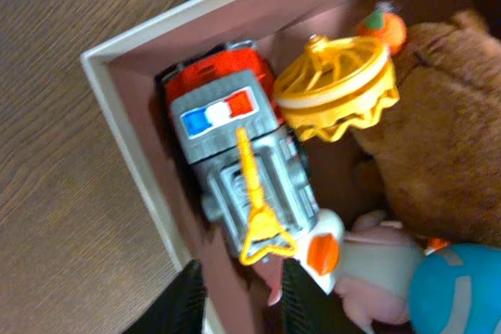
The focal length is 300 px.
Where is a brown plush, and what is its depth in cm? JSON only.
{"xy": [454, 142], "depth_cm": 11.7}
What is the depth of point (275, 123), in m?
0.125
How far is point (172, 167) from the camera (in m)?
0.137
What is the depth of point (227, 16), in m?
0.118
